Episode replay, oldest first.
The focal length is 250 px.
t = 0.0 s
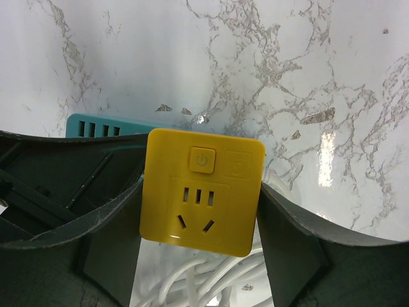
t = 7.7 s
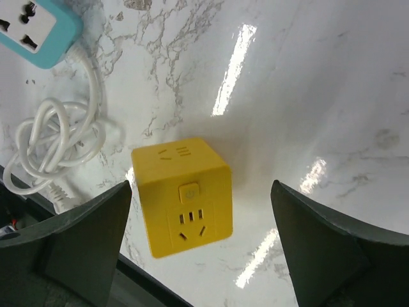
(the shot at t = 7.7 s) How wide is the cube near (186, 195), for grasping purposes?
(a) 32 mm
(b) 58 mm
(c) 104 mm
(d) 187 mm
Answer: b
